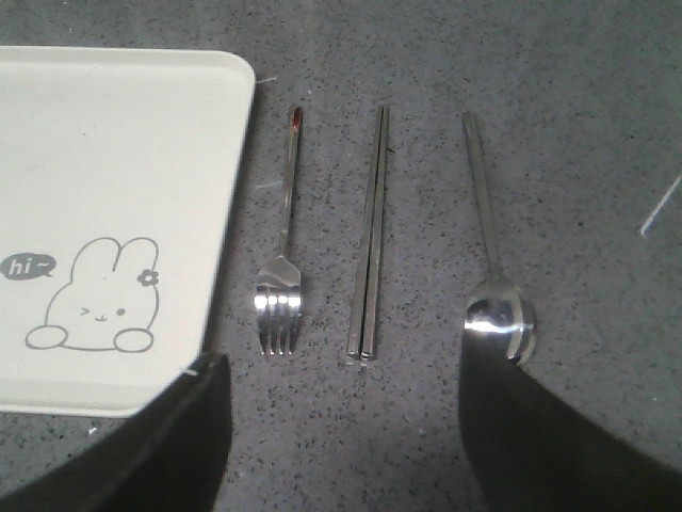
- Give the depth of pixel x=392, y=405 relative to the camera. Tell me briefly.
- I'd estimate 256 mm.
- Which object, pixel x=169, y=118 or pixel x=639, y=18, has more distance to the camera? Tell me briefly.
- Probably pixel x=639, y=18.
- Does pixel x=551, y=474 or pixel x=405, y=213 sit farther from the camera? Tell me briefly.
- Looks like pixel x=405, y=213.
- Camera distance of pixel x=321, y=469? Tell me briefly.
- Maybe 241 mm.
- camera to pixel x=299, y=260 distance pls
Tell me briefly.
- Approximately 303 mm.
